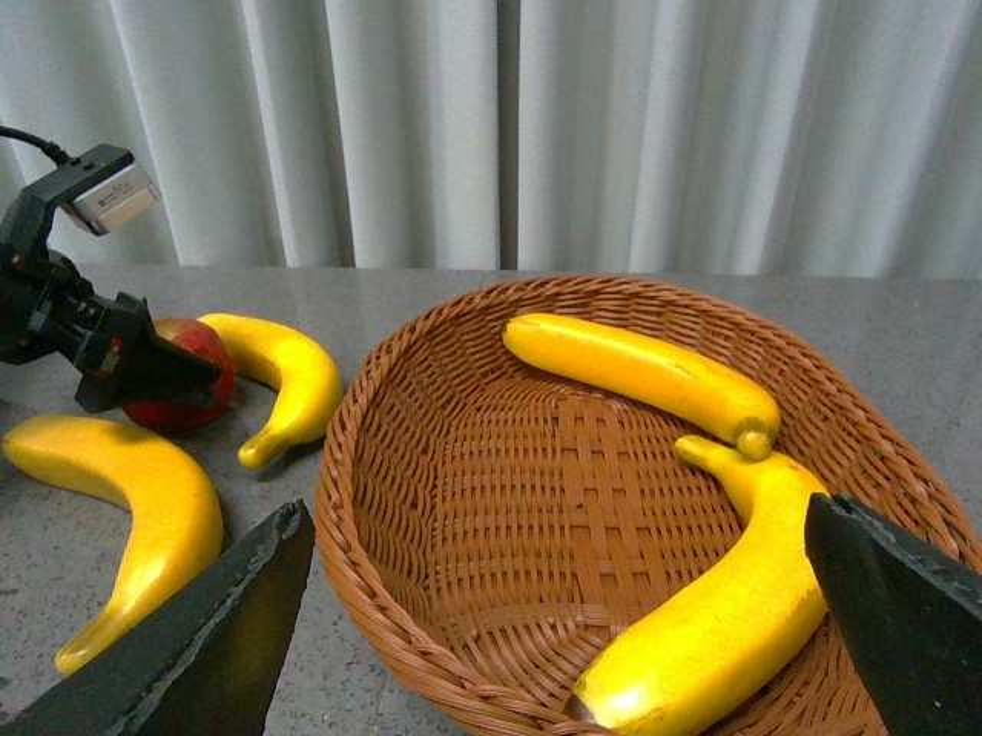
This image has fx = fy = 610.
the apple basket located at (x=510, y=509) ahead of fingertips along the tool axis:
0.160m.
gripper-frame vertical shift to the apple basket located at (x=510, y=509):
Down 0.146m.
